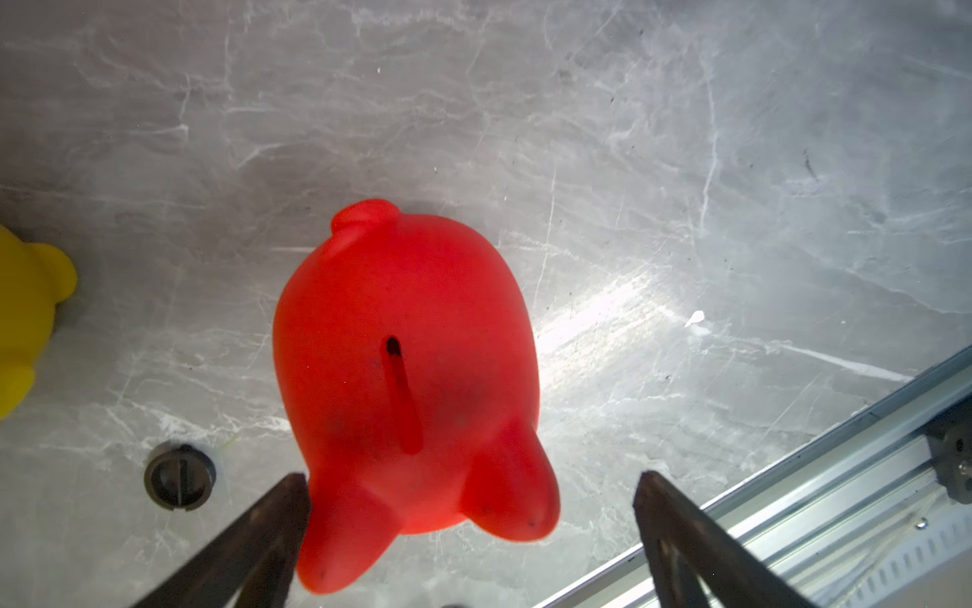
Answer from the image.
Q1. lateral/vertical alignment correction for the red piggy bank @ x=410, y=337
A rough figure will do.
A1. Left: 20 millimetres, up: 32 millimetres.

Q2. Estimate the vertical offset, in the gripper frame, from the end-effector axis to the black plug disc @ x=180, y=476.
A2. Down: 83 millimetres.

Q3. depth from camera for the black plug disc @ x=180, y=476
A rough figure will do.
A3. 193 millimetres.

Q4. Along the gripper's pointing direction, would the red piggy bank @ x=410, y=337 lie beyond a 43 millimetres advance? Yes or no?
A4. No.

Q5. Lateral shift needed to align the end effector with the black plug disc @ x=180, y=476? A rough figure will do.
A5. Left: 168 millimetres.

